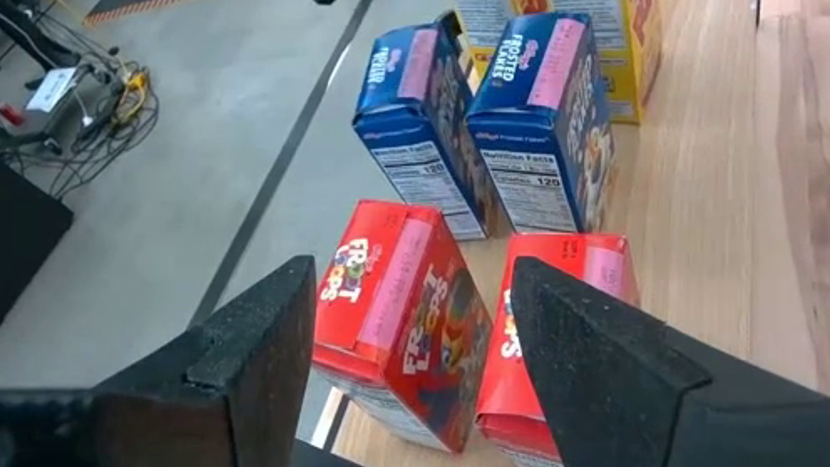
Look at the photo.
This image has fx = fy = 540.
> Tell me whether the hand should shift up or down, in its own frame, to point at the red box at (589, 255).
down
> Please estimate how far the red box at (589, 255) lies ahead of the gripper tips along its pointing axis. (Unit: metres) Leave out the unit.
0.064
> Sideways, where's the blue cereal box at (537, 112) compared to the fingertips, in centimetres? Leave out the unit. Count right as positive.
6.2
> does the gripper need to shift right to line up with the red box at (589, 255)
Yes
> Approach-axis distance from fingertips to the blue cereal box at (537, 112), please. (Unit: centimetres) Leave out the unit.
13.0
